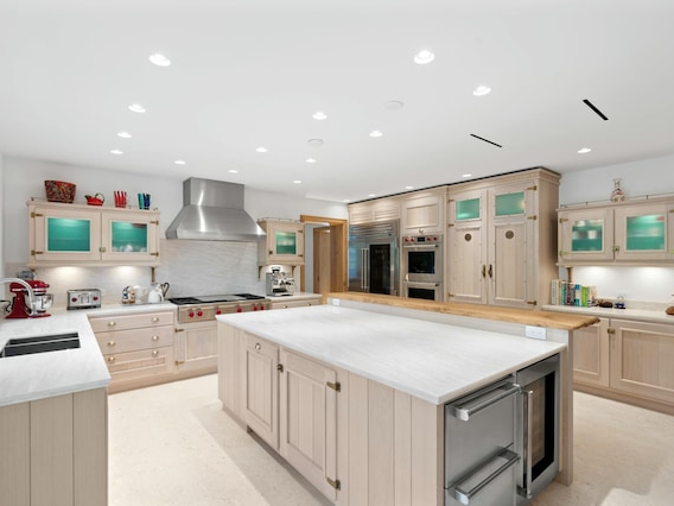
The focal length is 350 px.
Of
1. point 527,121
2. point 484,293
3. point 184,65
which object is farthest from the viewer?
point 484,293

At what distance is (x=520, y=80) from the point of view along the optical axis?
2.07m

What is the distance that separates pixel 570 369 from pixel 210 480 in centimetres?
233

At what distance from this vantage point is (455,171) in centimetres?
424

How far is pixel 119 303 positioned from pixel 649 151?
592 cm

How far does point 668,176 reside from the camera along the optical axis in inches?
146

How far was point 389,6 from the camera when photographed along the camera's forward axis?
1.46 m

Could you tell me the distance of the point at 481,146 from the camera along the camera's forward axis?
3302 millimetres

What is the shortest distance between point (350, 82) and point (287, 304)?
3.45 m

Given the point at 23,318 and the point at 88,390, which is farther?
the point at 23,318

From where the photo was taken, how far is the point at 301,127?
2812 mm

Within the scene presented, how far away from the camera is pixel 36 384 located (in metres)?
1.53

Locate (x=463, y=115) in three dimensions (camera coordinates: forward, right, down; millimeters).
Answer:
(2586, 917, -994)

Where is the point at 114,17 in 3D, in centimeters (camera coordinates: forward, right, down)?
(150, -95, -101)

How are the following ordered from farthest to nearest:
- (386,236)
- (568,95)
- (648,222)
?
(386,236), (648,222), (568,95)

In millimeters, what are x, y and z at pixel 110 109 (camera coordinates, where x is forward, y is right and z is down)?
(2445, -1576, -997)

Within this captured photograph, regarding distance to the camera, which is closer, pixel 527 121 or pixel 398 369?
pixel 398 369

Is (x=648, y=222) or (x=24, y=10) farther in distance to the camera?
(x=648, y=222)

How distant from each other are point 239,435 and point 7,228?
3.25 metres

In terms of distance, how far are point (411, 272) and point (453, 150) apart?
2312mm

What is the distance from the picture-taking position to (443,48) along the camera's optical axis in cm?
175

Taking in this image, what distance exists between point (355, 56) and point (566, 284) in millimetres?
3632

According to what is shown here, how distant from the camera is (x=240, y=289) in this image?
5137 millimetres
